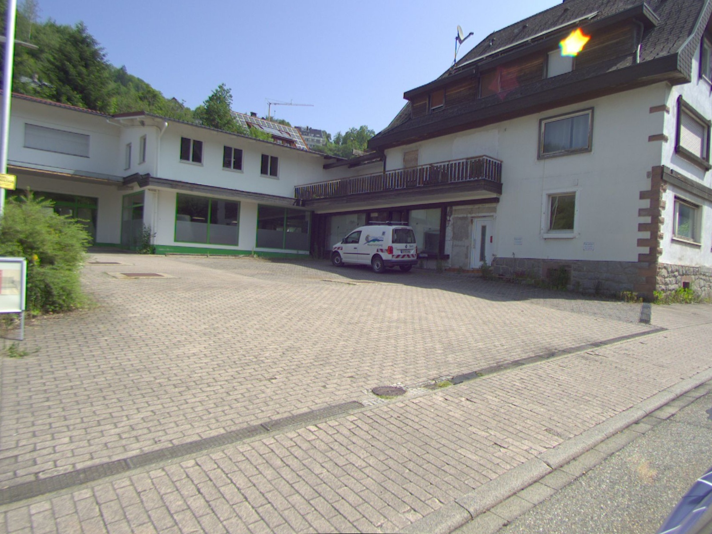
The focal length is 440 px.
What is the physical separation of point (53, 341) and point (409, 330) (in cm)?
497

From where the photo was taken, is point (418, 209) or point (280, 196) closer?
point (418, 209)

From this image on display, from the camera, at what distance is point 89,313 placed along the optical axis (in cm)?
673

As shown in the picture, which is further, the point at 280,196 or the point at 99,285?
the point at 280,196

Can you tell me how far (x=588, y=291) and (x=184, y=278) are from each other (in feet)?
40.2

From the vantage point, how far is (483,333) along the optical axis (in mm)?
7521

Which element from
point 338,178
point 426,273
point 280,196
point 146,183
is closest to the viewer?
point 426,273

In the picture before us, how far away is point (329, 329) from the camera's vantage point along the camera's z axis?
276 inches

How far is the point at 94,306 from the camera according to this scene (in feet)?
23.7

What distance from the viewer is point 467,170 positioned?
1867 cm

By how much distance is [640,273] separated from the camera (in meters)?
13.4

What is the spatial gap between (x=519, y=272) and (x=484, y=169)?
4407mm

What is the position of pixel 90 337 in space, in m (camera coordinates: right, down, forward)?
(-3.39, 0.86, 5.65)

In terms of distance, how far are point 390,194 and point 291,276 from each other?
7397 millimetres

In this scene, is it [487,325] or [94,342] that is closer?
[94,342]

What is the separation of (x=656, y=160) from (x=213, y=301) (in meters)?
13.2

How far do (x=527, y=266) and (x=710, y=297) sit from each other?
21.8 feet

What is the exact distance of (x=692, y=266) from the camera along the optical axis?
14732 mm

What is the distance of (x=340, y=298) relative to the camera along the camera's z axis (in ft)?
32.2

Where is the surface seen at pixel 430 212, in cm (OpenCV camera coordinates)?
(341, -240, 2019)

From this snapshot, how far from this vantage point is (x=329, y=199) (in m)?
23.5

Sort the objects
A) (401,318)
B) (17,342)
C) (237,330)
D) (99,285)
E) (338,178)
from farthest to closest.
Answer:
(338,178) > (99,285) > (401,318) > (237,330) > (17,342)

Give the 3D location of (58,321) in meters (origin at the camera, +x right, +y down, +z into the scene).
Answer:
(-4.16, 0.74, 6.20)
